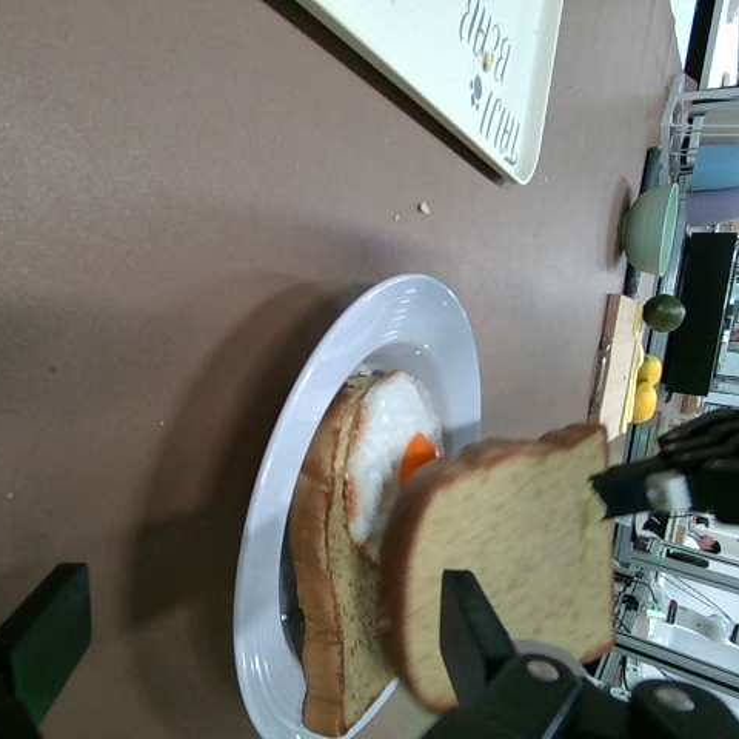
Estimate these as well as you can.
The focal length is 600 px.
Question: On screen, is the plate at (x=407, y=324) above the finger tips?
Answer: yes

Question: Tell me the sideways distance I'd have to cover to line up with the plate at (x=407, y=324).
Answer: right 5.7 cm

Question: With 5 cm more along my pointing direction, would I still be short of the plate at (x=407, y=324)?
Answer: yes

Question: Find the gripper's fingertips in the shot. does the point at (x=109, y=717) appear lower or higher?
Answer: lower

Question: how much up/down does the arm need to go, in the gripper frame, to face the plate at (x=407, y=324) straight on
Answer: up 7.6 cm

